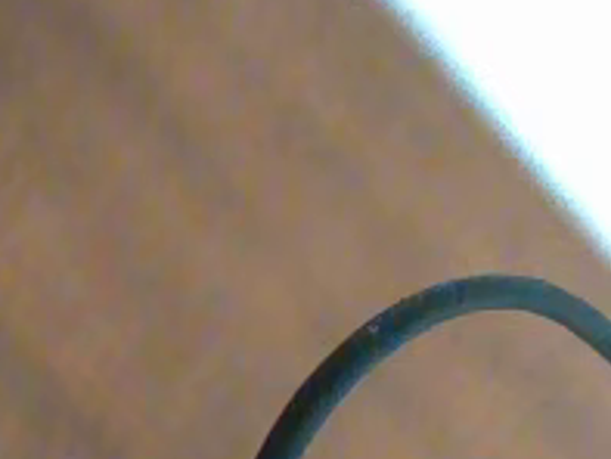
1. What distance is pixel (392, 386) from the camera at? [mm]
249
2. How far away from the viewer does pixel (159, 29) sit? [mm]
258
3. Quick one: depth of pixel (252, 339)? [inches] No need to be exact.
9
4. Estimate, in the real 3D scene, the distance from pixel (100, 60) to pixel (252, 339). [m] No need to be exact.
0.08
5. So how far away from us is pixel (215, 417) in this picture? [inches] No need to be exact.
9
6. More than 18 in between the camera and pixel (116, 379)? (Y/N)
N
